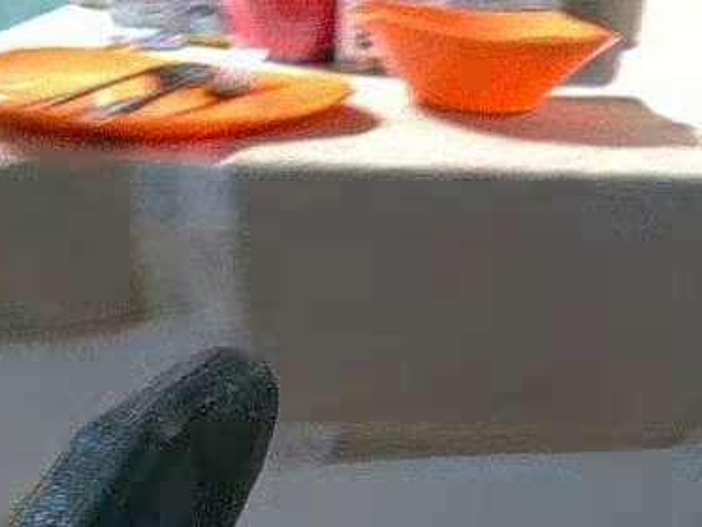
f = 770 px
(1) How far is the point at (382, 394) from me, looking through this camera (cm)? Tell me briefly.
Solution: The distance between the lens and the point at (382, 394) is 42.9 cm.
(2) How far is the point at (424, 302) from me, looking through this camera (cm)? Tell me briefly.
Solution: The distance between the lens and the point at (424, 302) is 40.5 cm.
(3) How far is the point at (366, 183) from me, looking through this camera (cm)? Tell me briefly.
Solution: The distance between the lens and the point at (366, 183) is 37.7 cm.
(4) How far is the point at (168, 215) from me, looking through this camera (cm)? Tell me briefly.
Solution: The distance between the lens and the point at (168, 215) is 37.4 cm.
(5) How far is the point at (420, 424) from me, looking through this camera (cm)? Tell me briefly.
Solution: The distance between the lens and the point at (420, 424) is 44.5 cm.
(6) How far is the point at (285, 249) from me, looking through this camera (cm)? Tell me briefly.
Solution: The distance between the lens and the point at (285, 249) is 38.5 cm.
(7) How far is the point at (168, 215) away from the point at (366, 183) (cm)? Tell me briefly.
Solution: The real-world distance between the point at (168, 215) and the point at (366, 183) is approximately 9.4 cm.
